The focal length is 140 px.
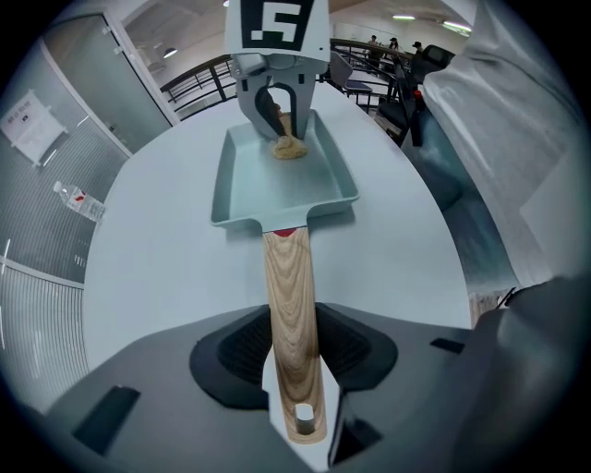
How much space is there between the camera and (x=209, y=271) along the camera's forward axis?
0.156 meters

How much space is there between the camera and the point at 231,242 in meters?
0.166

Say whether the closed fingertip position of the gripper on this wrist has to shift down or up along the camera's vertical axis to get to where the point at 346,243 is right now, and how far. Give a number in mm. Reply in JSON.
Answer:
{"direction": "up", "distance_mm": 47}

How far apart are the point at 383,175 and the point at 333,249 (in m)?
0.145

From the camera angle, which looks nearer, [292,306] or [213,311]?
[292,306]

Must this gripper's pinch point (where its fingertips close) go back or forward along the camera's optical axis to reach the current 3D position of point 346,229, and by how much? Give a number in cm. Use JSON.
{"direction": "forward", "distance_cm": 4.7}

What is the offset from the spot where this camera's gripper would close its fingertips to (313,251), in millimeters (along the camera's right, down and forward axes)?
(16, -37, 42)

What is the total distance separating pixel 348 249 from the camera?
0.149 m

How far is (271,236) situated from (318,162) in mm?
149

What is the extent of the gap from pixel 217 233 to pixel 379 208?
0.217 meters

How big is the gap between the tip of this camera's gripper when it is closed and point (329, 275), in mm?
46

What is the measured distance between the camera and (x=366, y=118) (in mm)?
230

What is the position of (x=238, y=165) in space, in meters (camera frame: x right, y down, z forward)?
(-0.089, -0.119, 0.207)

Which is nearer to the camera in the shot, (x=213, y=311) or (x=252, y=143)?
(x=213, y=311)

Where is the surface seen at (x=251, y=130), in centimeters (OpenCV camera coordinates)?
(-7.0, -18.5, 20.0)

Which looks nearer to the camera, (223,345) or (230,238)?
(223,345)

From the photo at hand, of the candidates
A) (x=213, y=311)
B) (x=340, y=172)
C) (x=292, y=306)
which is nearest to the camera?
(x=292, y=306)

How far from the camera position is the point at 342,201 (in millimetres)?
134

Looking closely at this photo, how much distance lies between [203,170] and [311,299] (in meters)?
0.275

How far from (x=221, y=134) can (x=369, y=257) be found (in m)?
0.375

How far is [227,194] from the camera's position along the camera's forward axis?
18.0 cm

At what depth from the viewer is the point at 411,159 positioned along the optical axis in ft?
0.697

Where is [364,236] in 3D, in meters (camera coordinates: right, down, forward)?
(0.085, -0.002, 0.152)

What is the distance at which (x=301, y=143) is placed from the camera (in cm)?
18.4

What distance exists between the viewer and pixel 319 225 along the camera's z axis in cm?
16.2

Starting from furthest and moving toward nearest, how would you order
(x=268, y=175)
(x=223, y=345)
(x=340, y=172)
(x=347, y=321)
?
(x=268, y=175), (x=340, y=172), (x=347, y=321), (x=223, y=345)

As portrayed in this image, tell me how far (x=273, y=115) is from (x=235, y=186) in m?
0.125
